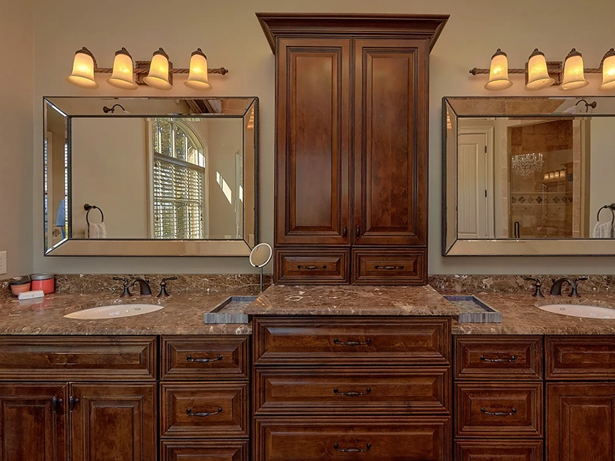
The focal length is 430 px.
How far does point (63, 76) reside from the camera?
260 centimetres

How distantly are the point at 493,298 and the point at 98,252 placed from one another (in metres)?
2.15

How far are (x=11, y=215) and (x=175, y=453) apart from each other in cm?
157

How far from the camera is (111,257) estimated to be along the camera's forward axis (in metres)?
2.53

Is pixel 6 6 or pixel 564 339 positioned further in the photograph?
pixel 6 6

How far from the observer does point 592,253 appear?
7.23 feet

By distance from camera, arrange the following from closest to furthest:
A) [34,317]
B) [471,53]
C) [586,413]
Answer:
[586,413] < [34,317] < [471,53]

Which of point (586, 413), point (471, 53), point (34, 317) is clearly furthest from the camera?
point (471, 53)

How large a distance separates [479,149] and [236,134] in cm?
131

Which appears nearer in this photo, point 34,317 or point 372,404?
point 372,404

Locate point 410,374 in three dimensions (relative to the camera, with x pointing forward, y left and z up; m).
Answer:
(1.60, -0.40, -0.55)

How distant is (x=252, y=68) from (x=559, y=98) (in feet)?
5.47

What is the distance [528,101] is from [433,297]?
125 centimetres

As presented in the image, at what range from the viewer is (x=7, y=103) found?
8.03ft

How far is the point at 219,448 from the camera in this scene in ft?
5.64

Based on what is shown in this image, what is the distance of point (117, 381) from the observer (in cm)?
178

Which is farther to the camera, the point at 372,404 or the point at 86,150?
the point at 86,150

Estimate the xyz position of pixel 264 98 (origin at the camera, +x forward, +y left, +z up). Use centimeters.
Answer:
(246, 22, 72)

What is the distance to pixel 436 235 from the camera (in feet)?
7.65

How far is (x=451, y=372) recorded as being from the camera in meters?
1.61

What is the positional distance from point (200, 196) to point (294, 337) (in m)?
1.10

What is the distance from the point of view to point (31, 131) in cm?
259

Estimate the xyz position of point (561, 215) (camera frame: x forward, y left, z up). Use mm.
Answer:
(2220, -1384, 78)
